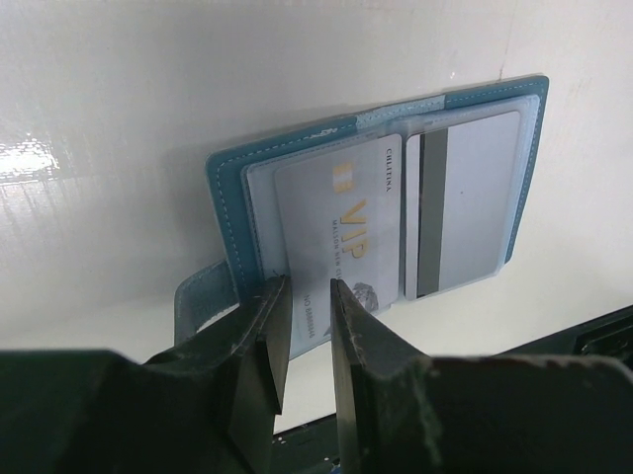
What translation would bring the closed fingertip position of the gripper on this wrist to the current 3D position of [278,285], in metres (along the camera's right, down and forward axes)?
(-0.009, -0.001, -0.021)

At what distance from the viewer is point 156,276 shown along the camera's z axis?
0.15 meters

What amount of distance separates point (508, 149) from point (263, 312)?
0.13 m

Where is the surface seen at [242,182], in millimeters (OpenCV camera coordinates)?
(-26, -20, 130)

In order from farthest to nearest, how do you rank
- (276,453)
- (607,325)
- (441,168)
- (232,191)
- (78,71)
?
(607,325) → (276,453) → (441,168) → (232,191) → (78,71)

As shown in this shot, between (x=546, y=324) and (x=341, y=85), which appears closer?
(x=341, y=85)

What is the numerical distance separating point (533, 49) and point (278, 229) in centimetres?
13.1

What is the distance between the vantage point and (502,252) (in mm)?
203

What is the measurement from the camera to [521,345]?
28.7cm

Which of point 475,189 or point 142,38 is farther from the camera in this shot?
point 475,189

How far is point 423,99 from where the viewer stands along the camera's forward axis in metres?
0.15

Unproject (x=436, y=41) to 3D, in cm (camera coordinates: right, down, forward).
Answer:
(4.3, -7.4, 14.3)

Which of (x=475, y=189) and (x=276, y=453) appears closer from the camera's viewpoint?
(x=475, y=189)

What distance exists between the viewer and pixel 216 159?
0.13 m

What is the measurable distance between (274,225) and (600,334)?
0.33 metres

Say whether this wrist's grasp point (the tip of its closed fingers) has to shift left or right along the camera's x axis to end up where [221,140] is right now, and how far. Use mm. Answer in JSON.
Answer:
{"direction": "left", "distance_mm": 29}

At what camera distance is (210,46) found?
0.12 m

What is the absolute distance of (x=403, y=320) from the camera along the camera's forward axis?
21.7 cm

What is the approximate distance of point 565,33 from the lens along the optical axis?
163mm

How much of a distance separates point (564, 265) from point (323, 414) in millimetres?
184

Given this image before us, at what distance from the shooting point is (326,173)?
0.456 ft

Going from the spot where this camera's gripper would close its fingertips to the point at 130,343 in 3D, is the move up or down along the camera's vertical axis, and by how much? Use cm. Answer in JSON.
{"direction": "down", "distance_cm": 2.5}

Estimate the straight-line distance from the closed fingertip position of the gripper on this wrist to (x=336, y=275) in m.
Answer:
0.02

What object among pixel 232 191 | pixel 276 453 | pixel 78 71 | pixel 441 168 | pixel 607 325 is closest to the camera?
pixel 78 71

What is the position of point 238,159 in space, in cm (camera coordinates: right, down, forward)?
(-2.7, -2.7, 12.8)

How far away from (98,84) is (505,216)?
0.18 meters

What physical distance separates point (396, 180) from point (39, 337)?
146 mm
